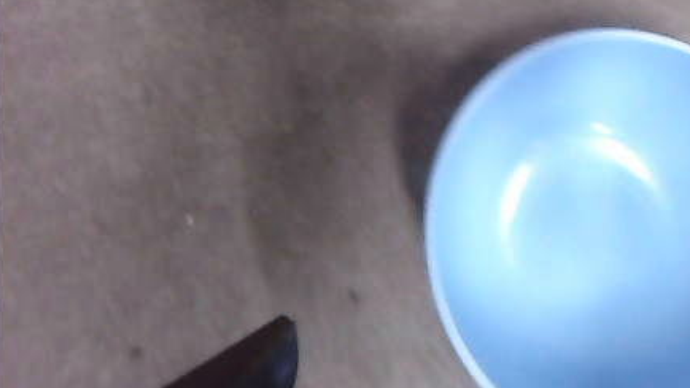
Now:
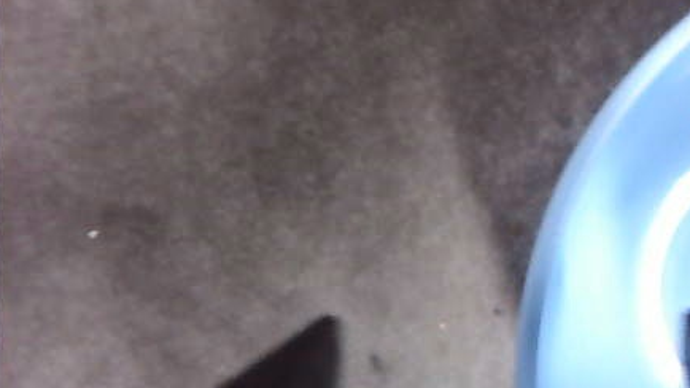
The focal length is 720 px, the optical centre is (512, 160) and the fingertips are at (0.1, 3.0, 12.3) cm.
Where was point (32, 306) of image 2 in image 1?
[151, 262]
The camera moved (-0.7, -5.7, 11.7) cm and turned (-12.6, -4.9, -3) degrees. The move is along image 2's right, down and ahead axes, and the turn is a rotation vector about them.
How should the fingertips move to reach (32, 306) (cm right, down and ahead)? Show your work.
In image 1: (151, 262)
Lens distortion: small
Without the rotation = (151, 262) rotated by (12.6, 4.9, 3) degrees = (226, 85)
Disparity in y = 85 − 306 = -221 px
Pixels from centre = 85 − 160 = -75 px
Depth = (focal length × move down − pixels from centre × move ahead) ÷ disparity = (720 × (-5.7) − (-75) × 11.7) ÷ (-221) = (-4104 − (-877.5)) ÷ (-221) = -3226.5 ÷ (-221) = 14.6 cm
Right of the camera = (x − centre x) × depth ÷ focal length = (32 − 512) × 14.6 ÷ 720 = -9.7 cm
Down from the camera = (y − centre y) × depth ÷ focal length = (306 − 160) × 14.6 ÷ 720 = 3.0 cm
Offset = (right, down, depth) − fingertips = (-9.7, 3.0, 14.6) − (0.1, 3.0, 12.3) = (-9.8, 0.0, 2.3) cm
Between the fingers? no
